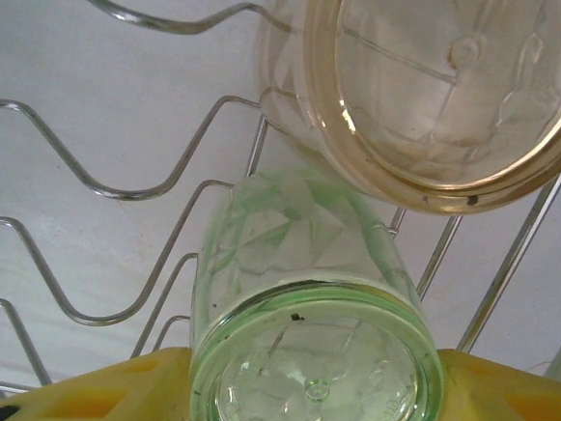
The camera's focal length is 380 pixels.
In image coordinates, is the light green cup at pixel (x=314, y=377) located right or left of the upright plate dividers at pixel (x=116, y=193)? Right.
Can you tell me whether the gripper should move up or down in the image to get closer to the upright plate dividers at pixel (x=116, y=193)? Up.
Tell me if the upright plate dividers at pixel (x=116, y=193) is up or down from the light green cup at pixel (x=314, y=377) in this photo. Up.
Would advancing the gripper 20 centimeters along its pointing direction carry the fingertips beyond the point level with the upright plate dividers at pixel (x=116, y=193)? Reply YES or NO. YES.
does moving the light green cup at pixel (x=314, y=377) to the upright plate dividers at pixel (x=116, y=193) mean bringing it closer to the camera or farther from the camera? Farther.
